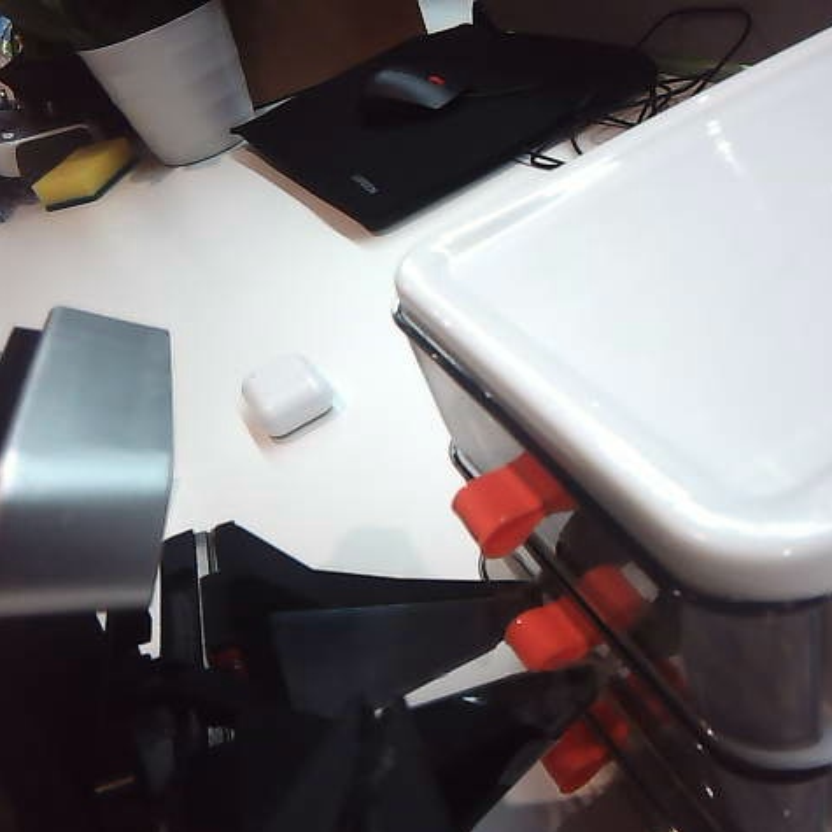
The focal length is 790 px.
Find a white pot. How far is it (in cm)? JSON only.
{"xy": [174, 79], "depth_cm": 81.5}
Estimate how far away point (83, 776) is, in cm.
14.6
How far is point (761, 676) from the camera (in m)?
0.124
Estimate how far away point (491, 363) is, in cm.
15.6
